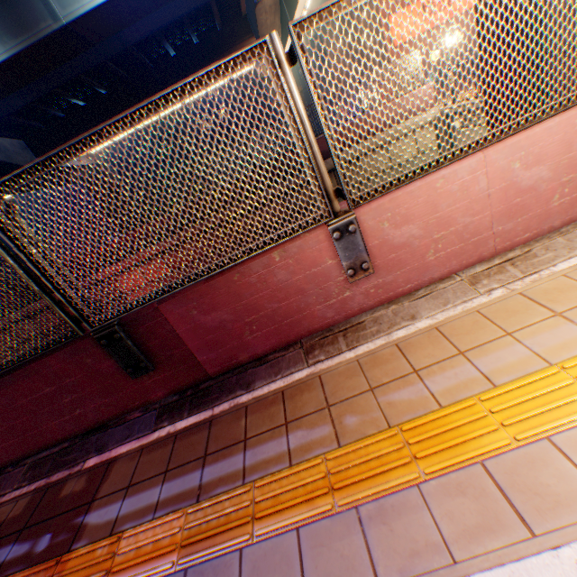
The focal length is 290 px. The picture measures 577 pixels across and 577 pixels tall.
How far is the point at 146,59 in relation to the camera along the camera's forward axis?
18578 millimetres

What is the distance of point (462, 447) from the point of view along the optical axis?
1564mm

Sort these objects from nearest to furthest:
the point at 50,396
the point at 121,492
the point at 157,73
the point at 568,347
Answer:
the point at 568,347
the point at 121,492
the point at 50,396
the point at 157,73

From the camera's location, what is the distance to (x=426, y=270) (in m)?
2.70

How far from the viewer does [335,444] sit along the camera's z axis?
6.17 ft

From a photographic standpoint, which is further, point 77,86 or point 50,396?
point 77,86

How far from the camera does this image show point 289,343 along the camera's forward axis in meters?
2.90

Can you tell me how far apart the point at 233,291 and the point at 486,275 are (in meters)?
2.25

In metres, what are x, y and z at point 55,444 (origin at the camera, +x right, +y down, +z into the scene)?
(-2.55, 1.71, 3.16)

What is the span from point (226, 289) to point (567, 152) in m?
3.06

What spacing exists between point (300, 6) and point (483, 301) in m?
17.5

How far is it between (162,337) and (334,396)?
1.66m

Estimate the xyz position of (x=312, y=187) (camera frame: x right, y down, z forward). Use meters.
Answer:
(0.17, -0.74, 2.10)

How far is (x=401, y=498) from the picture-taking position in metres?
1.49

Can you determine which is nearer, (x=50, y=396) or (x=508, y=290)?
(x=508, y=290)

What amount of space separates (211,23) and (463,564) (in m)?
25.5

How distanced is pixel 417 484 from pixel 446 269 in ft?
6.21

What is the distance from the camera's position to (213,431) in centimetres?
242

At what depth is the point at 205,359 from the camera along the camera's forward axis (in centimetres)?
288

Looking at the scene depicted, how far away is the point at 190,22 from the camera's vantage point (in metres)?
17.2

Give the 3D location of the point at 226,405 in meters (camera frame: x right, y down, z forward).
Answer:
(-0.56, 1.06, 2.62)

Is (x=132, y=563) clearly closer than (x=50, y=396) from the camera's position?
Yes

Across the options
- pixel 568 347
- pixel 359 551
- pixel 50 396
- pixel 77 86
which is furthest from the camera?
pixel 77 86
